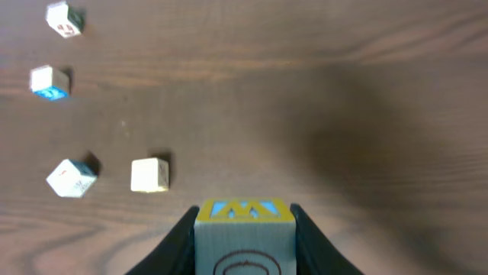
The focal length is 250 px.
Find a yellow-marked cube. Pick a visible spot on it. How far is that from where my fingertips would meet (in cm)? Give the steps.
Where the fingertips would meet: pixel (241, 227), depth ≈ 9.5 cm
Yellow-marked cube: pixel (245, 226), depth ≈ 7.5 cm
Ahead = object depth - fingertip depth = 7.5 - 9.5 = -2.0 cm
Right of the fingertips ≈ 0.1 cm
Down from the fingertips ≈ -0.8 cm
Total distance = √(ahead² + right² + down²) = √((-2.0)² + 0.1² + (-0.8)²) = 2.2 cm
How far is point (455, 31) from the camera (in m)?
0.289
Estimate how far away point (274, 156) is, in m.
0.279
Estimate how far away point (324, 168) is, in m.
0.267
